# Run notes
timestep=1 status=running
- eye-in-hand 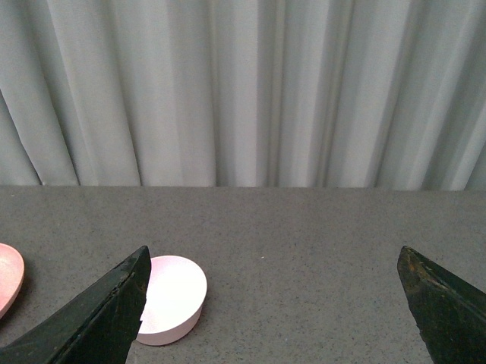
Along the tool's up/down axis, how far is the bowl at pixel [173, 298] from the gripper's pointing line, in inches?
down: 11.3
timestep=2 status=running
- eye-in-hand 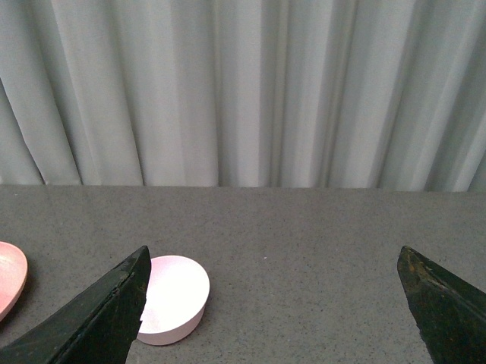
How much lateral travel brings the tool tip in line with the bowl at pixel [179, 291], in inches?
left: 4.0
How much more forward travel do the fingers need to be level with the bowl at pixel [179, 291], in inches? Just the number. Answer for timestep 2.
9.0
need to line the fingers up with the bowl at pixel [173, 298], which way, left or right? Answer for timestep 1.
left
